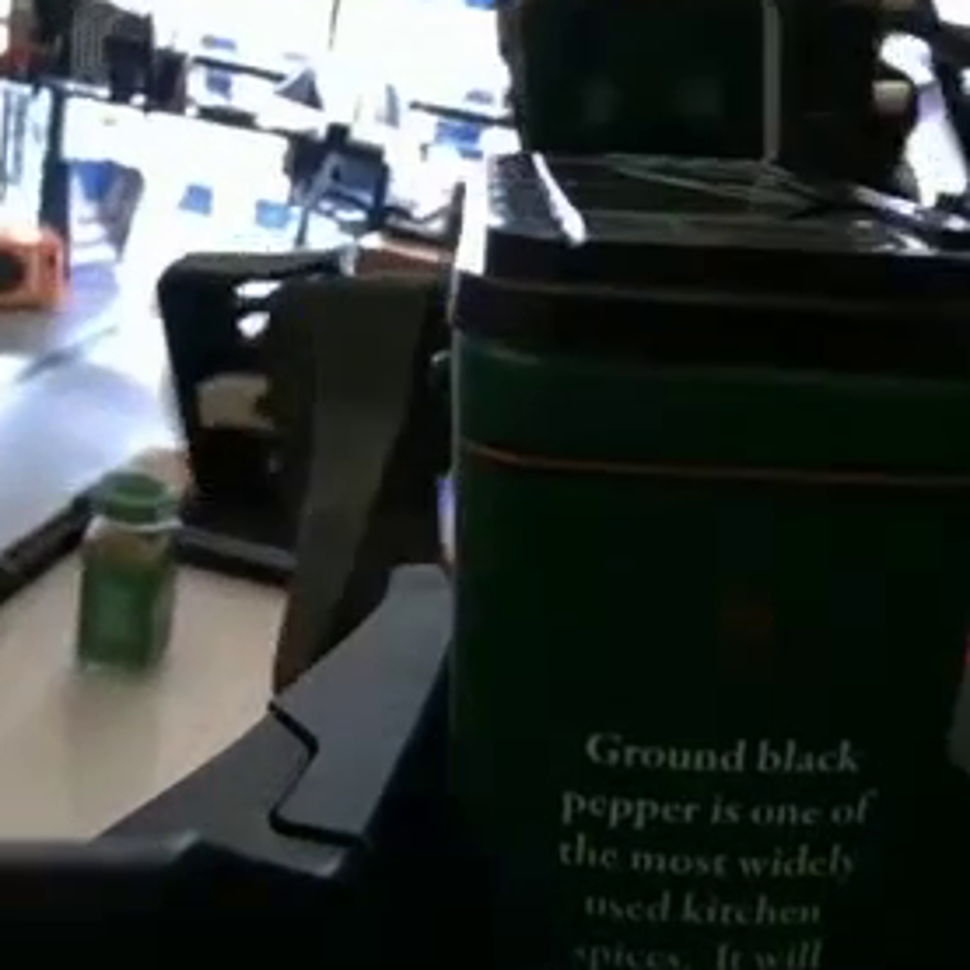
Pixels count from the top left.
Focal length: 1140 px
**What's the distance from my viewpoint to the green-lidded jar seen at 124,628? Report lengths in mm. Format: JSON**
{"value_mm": 620}

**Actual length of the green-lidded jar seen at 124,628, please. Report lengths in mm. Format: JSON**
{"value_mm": 110}

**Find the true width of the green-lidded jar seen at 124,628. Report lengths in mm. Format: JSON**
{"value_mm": 47}

